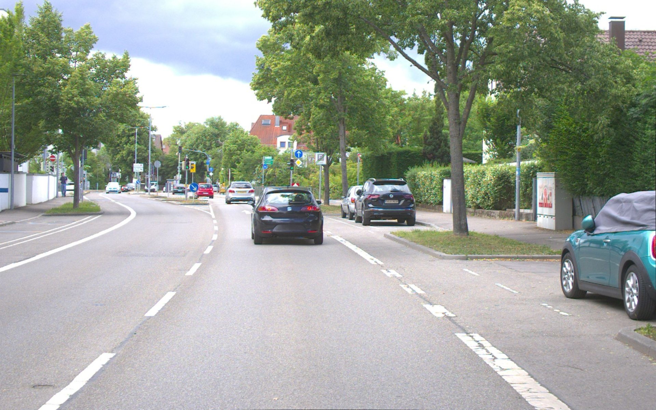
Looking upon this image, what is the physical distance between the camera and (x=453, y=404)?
322 inches

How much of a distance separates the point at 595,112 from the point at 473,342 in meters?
17.8

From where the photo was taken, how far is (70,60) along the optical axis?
5339 centimetres

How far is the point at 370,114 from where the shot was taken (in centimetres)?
5417

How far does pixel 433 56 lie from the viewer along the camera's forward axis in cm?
3098

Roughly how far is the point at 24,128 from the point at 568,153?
30819 mm

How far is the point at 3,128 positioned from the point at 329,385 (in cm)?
5562

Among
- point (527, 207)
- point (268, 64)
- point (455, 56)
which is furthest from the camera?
point (268, 64)

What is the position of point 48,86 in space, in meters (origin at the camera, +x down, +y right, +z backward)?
(-5.24, -12.80, -54.08)

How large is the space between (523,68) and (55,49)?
33152mm

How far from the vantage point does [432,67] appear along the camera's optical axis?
27923 mm

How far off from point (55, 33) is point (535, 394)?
160 feet

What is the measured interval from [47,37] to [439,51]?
1178 inches

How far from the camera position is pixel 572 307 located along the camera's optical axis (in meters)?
14.4

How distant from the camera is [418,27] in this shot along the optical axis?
25815 millimetres

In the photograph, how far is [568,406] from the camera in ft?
26.6

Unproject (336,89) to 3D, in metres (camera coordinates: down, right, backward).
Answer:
(-4.85, 0.45, -51.27)

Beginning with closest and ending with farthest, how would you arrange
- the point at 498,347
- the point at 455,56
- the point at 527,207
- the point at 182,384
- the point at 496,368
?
the point at 182,384 < the point at 496,368 < the point at 498,347 < the point at 455,56 < the point at 527,207

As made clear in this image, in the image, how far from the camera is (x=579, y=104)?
87.2ft

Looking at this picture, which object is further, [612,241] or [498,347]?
[612,241]

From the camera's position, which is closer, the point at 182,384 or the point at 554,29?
the point at 182,384

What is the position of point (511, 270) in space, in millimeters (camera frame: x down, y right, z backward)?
(1201, 3223, -20300)

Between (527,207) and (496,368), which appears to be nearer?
(496,368)
